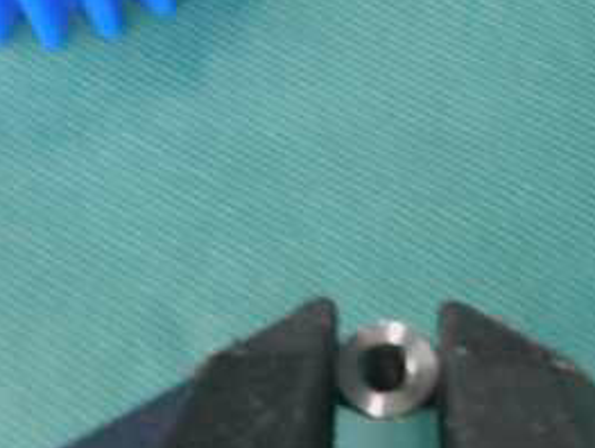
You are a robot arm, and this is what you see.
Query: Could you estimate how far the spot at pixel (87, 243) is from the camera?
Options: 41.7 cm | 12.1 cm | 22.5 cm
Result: 22.5 cm
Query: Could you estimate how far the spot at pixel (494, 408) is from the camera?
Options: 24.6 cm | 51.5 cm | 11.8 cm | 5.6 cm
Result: 11.8 cm
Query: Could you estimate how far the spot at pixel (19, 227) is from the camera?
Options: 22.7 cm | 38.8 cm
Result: 22.7 cm
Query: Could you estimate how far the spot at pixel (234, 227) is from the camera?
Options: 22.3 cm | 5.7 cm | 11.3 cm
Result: 22.3 cm
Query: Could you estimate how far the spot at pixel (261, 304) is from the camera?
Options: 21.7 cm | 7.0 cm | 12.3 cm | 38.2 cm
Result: 21.7 cm
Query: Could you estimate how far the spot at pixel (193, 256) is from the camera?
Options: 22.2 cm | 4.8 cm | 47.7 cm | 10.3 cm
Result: 22.2 cm
